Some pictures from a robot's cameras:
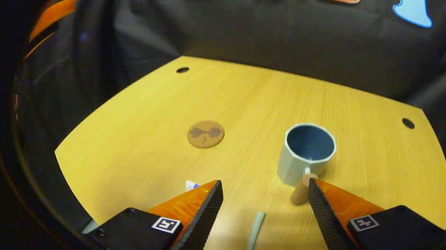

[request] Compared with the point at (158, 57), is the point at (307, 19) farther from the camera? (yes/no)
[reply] No
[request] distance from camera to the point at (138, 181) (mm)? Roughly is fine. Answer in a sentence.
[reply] The camera sees the point at (138, 181) at a depth of 296mm.
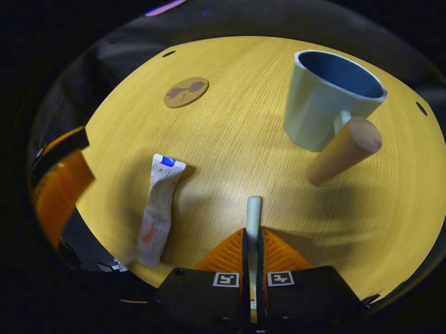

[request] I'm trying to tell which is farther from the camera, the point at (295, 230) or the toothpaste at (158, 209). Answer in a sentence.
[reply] Of the two, the point at (295, 230) and the toothpaste at (158, 209), the farther is the toothpaste at (158, 209).
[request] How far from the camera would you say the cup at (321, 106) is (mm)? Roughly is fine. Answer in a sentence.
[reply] Measured from the camera, the cup at (321, 106) is 78mm away.
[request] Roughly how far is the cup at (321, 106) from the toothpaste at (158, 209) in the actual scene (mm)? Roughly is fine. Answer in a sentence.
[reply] The direct distance between the cup at (321, 106) and the toothpaste at (158, 209) works out to 185mm.
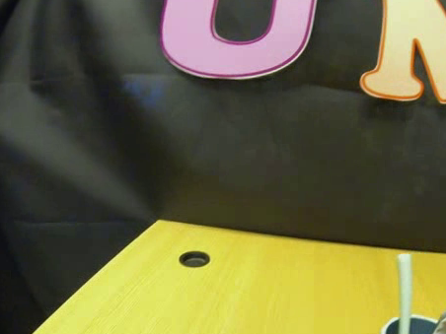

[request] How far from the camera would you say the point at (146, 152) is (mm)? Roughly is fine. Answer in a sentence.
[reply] Along the camera's viewing axis, the point at (146, 152) is 621mm out.
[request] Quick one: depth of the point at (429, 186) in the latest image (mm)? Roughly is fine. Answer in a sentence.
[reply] The distance from the camera to the point at (429, 186) in the latest image is 521mm.
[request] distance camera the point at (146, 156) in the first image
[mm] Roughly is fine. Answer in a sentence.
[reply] The point at (146, 156) in the first image has a depth from the camera of 344mm.
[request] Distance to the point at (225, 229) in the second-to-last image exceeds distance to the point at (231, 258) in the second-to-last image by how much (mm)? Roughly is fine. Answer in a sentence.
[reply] How much farther the point at (225, 229) in the second-to-last image is than the point at (231, 258) in the second-to-last image from the camera: 63mm.
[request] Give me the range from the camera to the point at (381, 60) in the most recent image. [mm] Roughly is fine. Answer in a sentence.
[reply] The camera sees the point at (381, 60) in the most recent image at a depth of 479mm.
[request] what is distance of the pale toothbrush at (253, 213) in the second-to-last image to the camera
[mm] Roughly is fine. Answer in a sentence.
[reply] The picture puts the pale toothbrush at (253, 213) in the second-to-last image at a depth of 137mm.
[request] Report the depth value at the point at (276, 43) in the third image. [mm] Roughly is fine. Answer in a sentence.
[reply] From where the picture was taken, the point at (276, 43) in the third image is about 509mm away.
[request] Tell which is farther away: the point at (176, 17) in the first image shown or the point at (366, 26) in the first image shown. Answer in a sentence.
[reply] Looking at the point at (176, 17) in the first image shown and the point at (366, 26) in the first image shown, the one further back is the point at (176, 17) in the first image shown.
